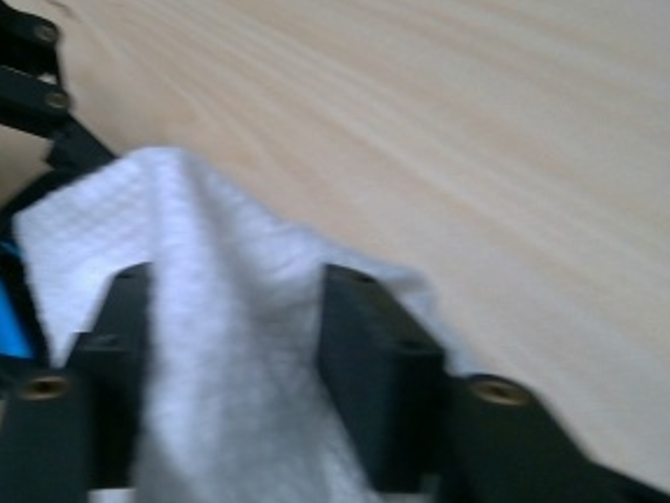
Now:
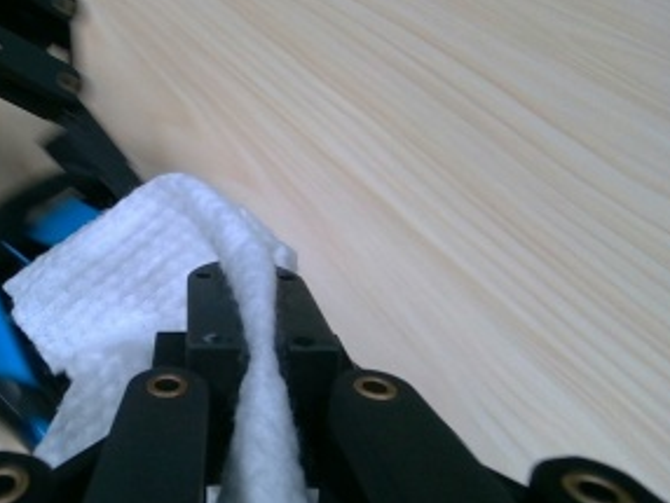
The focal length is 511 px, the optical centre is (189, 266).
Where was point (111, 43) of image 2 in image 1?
[118, 60]
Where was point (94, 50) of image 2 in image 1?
[101, 69]
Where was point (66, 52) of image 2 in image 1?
[54, 75]
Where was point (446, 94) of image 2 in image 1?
[448, 39]
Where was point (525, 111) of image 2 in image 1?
[539, 37]
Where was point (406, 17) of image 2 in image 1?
out of view
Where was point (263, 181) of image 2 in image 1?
[262, 158]
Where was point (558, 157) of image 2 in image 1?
[579, 77]
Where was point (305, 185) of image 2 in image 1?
[304, 155]
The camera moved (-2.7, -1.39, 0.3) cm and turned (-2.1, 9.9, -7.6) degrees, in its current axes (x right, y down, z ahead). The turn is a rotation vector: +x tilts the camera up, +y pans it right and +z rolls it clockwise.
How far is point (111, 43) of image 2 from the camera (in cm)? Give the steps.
Same point in image 1: (118, 60)
Lens distortion: small
With the camera's turn undone = (118, 60) rotated by (2.1, -9.9, 7.6) degrees = (54, 16)
Shift in x = 54 - 111 = -57 px
Pixels from centre = 54 - 189 = -135 px
Depth = (focal length * move right - pixels from centre * move ahead) / shift = (511 * (-2.7) - (-135) * 0.3) / (-57) = (-1379.7 - (-40.5)) / (-57) = -1339.2 / (-57) = 23.5 cm
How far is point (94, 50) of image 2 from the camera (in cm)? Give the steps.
Same point in image 1: (101, 69)
Lens distortion: small
With the camera's turn undone = (101, 69) rotated by (2.1, -9.9, 7.6) degrees = (35, 22)
Shift in x = 35 - 94 = -59 px
Pixels from centre = 35 - 189 = -154 px
Depth = (focal length * move right - pixels from centre * move ahead) / shift = (511 * (-2.7) - (-154) * 0.3) / (-59) = (-1379.7 - (-46.2)) / (-59) = -1333.5 / (-59) = 22.6 cm
